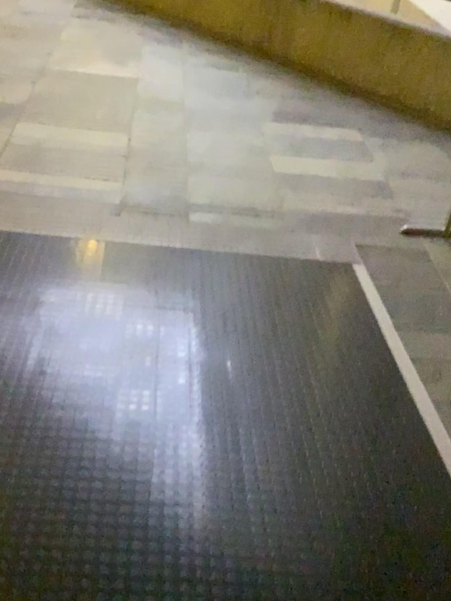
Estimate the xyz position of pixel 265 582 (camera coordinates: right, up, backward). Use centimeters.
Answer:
(9, -61, -155)

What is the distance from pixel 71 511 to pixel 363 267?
1.77 m

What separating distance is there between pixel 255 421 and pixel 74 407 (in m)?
0.51

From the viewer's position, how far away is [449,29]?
15.5 feet

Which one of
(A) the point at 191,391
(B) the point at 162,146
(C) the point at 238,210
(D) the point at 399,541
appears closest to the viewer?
(D) the point at 399,541

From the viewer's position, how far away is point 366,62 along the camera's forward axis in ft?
16.3

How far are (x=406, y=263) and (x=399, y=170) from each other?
1.12 metres

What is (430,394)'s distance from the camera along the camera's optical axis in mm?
2348

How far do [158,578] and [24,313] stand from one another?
1120mm

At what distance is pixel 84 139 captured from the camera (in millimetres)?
3797

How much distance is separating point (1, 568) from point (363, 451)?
996mm

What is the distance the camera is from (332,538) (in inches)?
66.7

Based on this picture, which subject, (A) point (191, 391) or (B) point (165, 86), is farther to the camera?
(B) point (165, 86)

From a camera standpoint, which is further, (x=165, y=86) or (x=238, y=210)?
(x=165, y=86)

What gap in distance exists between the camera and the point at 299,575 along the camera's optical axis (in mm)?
1583

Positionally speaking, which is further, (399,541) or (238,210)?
(238,210)

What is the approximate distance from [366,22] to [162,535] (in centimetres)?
422

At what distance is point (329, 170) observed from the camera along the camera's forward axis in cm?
391

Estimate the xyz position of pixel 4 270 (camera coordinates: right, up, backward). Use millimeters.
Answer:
(-802, 109, -2575)

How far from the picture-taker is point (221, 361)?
7.43ft

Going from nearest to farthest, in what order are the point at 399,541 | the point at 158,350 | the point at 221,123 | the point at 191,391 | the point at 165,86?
the point at 399,541 → the point at 191,391 → the point at 158,350 → the point at 221,123 → the point at 165,86

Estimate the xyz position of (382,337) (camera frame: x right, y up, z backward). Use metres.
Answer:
(0.55, -0.13, -2.52)

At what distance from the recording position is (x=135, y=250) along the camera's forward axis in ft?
9.40
